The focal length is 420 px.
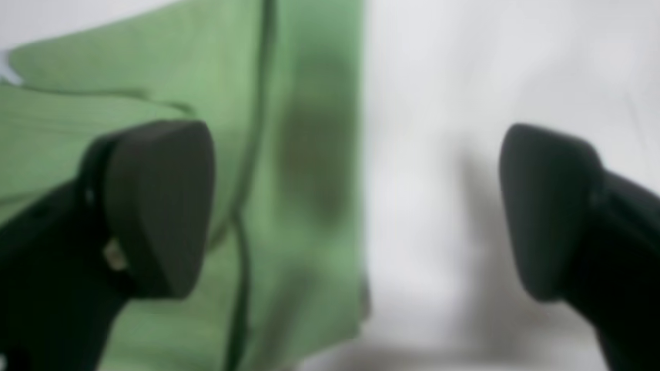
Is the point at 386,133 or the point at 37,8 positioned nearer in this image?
the point at 386,133

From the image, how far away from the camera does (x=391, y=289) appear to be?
182 millimetres

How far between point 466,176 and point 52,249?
0.144 meters

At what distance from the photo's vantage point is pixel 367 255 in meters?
0.186

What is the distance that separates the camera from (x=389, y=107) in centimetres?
18.1

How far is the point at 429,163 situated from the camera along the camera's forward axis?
175 millimetres

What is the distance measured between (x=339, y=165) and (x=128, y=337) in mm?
146

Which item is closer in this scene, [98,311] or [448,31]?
[98,311]

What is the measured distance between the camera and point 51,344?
64 millimetres

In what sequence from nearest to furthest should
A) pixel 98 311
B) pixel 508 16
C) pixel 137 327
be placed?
pixel 98 311 → pixel 508 16 → pixel 137 327

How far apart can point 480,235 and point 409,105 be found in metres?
0.062

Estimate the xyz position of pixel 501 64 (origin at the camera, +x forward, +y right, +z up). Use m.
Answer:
(0.164, 0.069, 0.049)

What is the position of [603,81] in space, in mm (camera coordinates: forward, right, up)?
(151, 103, 39)

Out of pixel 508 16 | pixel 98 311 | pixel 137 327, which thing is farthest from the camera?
pixel 137 327

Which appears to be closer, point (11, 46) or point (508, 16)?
point (508, 16)

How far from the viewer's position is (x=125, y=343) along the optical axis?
230 mm

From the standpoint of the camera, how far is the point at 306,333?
0.197m

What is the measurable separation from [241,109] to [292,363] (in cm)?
12.1

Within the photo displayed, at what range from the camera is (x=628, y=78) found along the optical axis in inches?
5.82

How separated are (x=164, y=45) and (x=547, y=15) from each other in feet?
0.603

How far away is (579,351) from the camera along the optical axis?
0.153 meters

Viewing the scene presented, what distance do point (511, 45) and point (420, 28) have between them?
3.8cm

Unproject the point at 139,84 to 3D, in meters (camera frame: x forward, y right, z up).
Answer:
(0.229, -0.100, 0.054)
